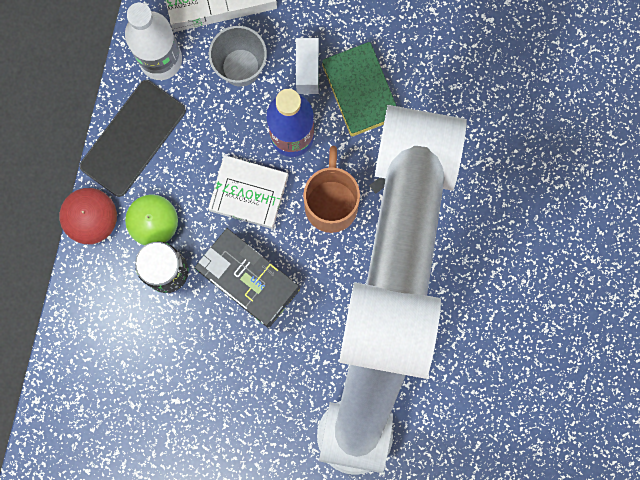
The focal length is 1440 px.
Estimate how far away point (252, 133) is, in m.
1.97
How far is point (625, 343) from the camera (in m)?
1.94
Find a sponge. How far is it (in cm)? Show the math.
Position in the image: (359, 88)
Edges: (345, 51), (375, 126)
Size in pixels = √((375 - 345)² + (126 - 51)²) = 81 px
True size ≈ 11.1 cm
Depth = focal length · true size / size in pixels = 1440 · 11.1 / 81 = 197.3 cm
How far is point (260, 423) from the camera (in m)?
1.93
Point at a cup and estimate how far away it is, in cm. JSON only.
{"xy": [238, 55], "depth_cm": 198.1}
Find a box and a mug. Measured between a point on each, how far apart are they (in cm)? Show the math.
Box: pixel (247, 278), depth ≈ 187.5 cm
Mug: pixel (331, 197), depth ≈ 196.0 cm
Difference across the image ≈ 15.4 cm
Depth difference = 196.0 - 187.5 = 8.5 cm
Straight-line distance = √(difference across the image² + depth difference²) = √(15.4² + 8.5²) = 17.6 cm
